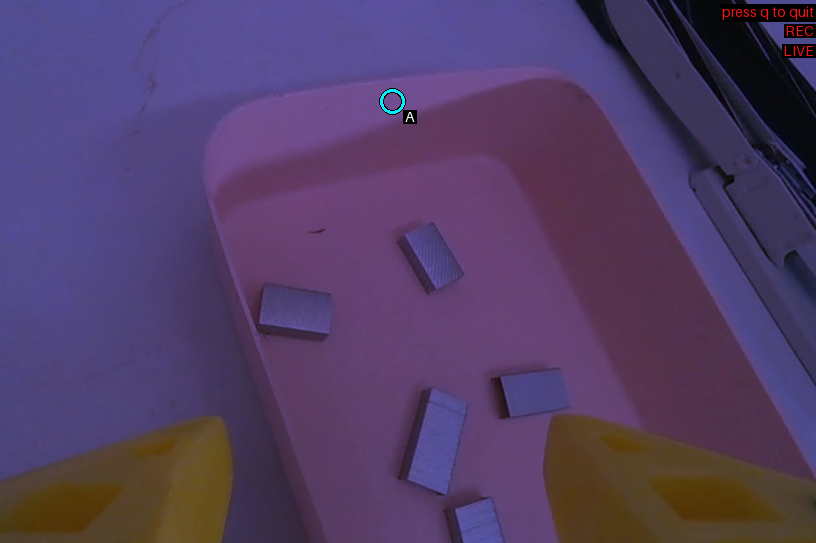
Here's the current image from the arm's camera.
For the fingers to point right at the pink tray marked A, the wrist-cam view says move up.
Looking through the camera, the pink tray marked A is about 16.2 cm away.
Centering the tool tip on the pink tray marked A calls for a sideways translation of 0.2 cm to the right.
